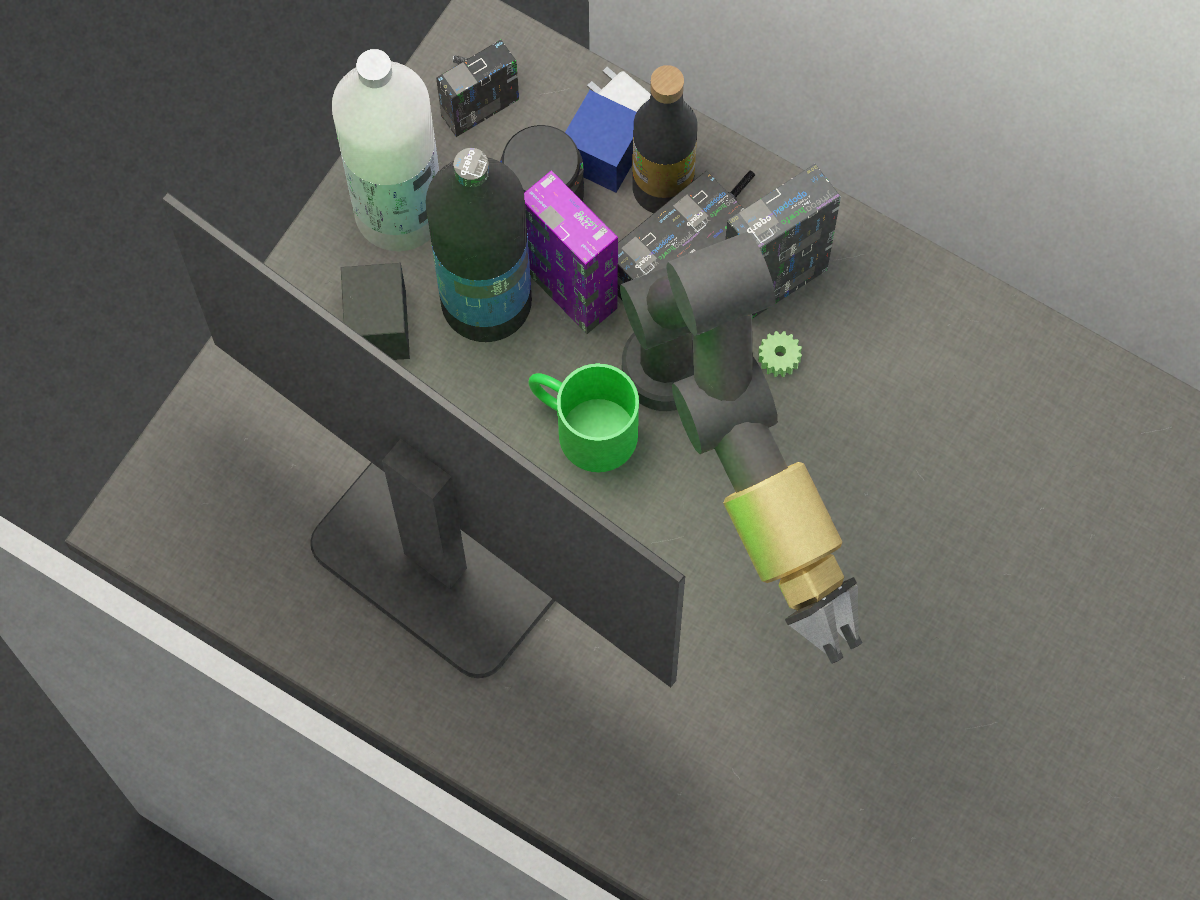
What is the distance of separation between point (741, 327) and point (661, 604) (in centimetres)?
23.1

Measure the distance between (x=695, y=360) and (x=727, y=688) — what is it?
42.2 centimetres

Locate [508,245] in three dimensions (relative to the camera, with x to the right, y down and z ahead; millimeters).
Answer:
(-81, -182, 2506)

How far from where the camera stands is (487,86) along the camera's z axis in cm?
271.4

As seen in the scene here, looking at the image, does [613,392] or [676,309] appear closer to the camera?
[676,309]

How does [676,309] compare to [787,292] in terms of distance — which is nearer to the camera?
[676,309]

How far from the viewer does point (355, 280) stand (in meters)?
2.646

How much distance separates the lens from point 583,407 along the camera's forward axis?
2.674 metres

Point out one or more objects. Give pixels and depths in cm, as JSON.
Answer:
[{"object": "box", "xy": [377, 306], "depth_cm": 263.8}]

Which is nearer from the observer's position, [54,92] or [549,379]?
[549,379]

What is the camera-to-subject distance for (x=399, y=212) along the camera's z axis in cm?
264.5

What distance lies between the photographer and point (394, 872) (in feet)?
8.207

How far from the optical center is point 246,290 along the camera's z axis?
231.9cm

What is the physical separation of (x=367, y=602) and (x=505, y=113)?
0.516 meters

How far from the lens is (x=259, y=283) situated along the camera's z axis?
2271 mm

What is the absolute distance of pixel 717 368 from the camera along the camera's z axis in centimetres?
227.1

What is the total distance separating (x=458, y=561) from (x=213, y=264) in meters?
0.403

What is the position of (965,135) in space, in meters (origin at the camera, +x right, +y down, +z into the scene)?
(0.399, -0.343, 3.068)
